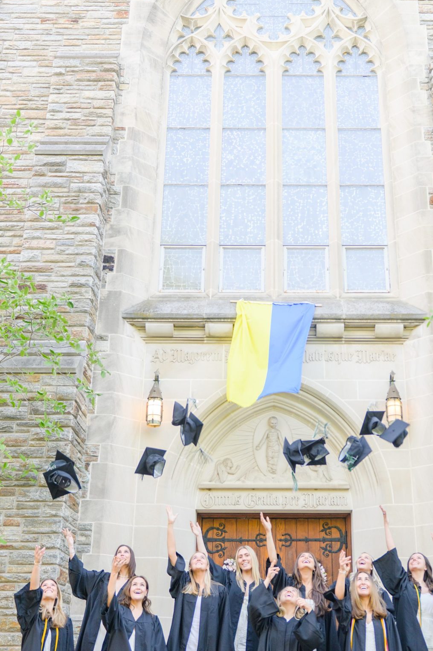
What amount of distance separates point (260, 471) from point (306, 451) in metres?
1.71

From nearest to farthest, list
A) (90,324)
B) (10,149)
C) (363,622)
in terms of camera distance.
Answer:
(363,622) → (90,324) → (10,149)

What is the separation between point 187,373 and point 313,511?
2.06 m

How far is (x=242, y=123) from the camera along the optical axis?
35.5 ft

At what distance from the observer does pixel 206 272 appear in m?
9.90

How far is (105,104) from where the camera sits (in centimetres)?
1006

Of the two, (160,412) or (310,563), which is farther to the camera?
(160,412)

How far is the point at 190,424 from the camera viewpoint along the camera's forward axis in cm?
825

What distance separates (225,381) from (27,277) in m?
2.43

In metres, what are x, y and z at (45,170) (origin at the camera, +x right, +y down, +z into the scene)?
(-1.95, -1.78, 9.51)

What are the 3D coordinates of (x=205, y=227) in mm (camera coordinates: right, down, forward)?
(-133, -1224, 10184)

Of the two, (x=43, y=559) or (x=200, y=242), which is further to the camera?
(x=200, y=242)

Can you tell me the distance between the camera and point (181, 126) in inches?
427

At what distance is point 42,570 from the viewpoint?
746 centimetres

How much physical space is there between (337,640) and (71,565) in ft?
6.32

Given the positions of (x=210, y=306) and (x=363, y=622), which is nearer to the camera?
(x=363, y=622)

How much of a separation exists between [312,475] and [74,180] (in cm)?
430

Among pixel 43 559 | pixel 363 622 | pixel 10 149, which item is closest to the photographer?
pixel 363 622

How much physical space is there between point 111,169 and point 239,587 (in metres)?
5.77

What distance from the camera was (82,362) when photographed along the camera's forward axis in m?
8.33

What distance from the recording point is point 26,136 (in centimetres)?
1014

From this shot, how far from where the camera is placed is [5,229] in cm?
986

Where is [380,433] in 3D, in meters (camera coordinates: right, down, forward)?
(1.62, 1.07, 7.95)
